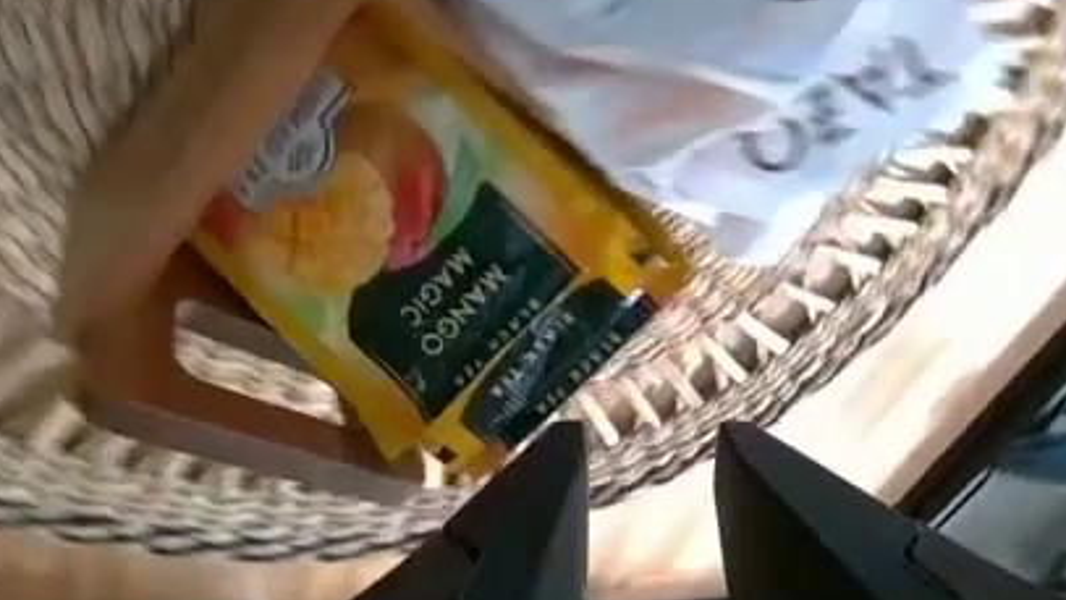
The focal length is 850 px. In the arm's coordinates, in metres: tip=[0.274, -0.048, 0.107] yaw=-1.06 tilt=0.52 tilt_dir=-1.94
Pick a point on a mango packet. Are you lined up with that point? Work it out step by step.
Mango packet: at (449, 263)
Where the gripper would land: (541, 217)
Gap right in the image ~ -0.015 m
Gap up in the image ~ -0.011 m
Image right, in the arm's axes = (cos(yaw), sin(yaw)) = (cos(-1.06), sin(-1.06)) = (0.489, -0.872)
Image up, in the arm's axes = (-sin(yaw), cos(yaw)) = (0.872, 0.489)
Move = gap right * image right + gap up * image up = -0.015 * (0.489, -0.872) + (-0.011) * (0.872, 0.489) = (-0.017, 0.008) m
Target = tip + move = (0.274, -0.048) + (-0.017, 0.008) = (0.257, -0.040) m
Distance to move = sqrt((-0.017)**2 + 0.008**2) = 0.019 m
Lined up (within 0.02 m)? 0.019 < 0.02, so yes
